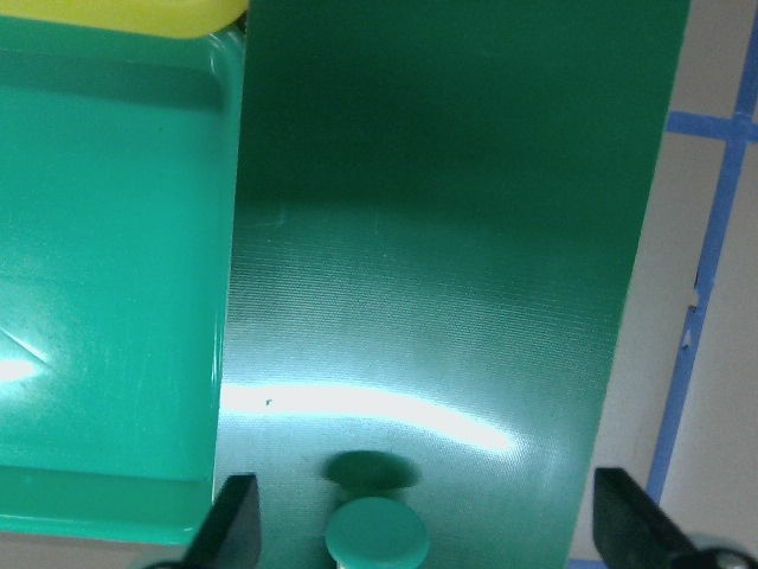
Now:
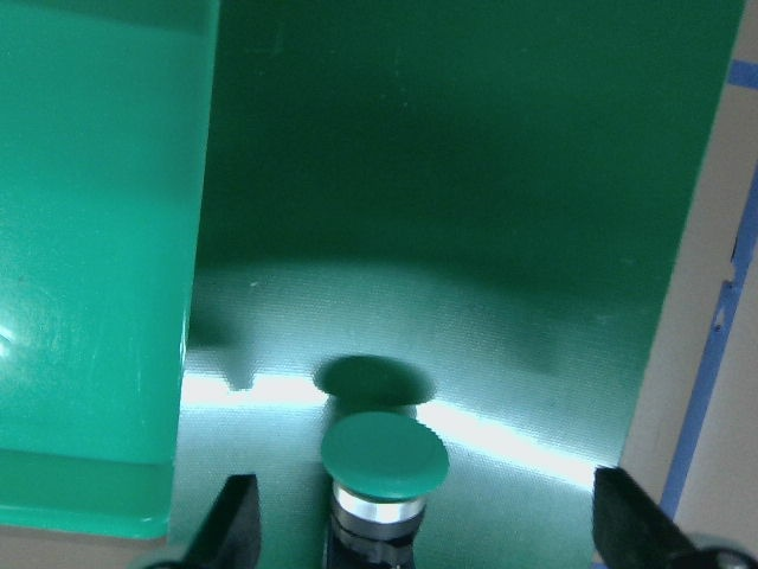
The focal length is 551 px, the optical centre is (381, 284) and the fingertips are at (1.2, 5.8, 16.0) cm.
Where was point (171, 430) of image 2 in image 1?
[206, 451]
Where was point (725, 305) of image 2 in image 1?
[691, 327]
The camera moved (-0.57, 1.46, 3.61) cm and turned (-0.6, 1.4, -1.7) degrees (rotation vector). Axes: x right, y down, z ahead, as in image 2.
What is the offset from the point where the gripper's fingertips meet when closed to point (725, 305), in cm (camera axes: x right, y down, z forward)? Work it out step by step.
In image 1: (691, 327)
Lens distortion: small
Without the rotation = (691, 327) rotated by (0.6, -1.4, 1.7) degrees = (672, 330)
Shift in x = 672 - 725 = -53 px
Pixels from centre = 672 - 381 = 291 px
Depth = (focal length · move right - pixels from centre · move ahead) / shift = (551 · (-0.57) - 291 · 3.61) / (-53) = (-314.07 - 1050.51) / (-53) = -1364.58 / (-53) = 25.7 cm
Right of the camera = (x - centre x) · depth / focal length = (725 - 381) · 25.7 / 551 = 16.0 cm
Down from the camera = (y - centre y) · depth / focal length = (305 - 284) · 25.7 / 551 = 1.0 cm
Offset = (right, down, depth) - fingertips = (16.0, 1.0, 25.7) - (1.2, 5.8, 16.0) = (14.8, -4.8, 9.7) cm
If I closed now, would that point be between the fingertips? no
